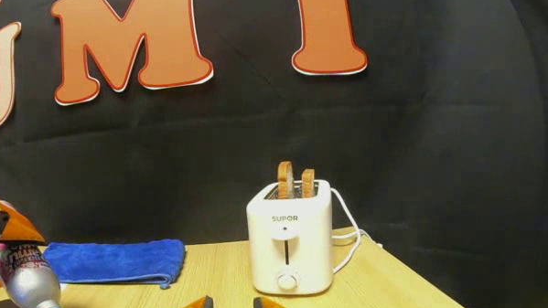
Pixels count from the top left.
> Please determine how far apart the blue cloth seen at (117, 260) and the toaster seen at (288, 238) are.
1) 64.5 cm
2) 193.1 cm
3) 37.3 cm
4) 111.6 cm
3
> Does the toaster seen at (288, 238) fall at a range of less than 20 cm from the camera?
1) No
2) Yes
1
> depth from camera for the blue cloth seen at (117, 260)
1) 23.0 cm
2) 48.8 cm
2
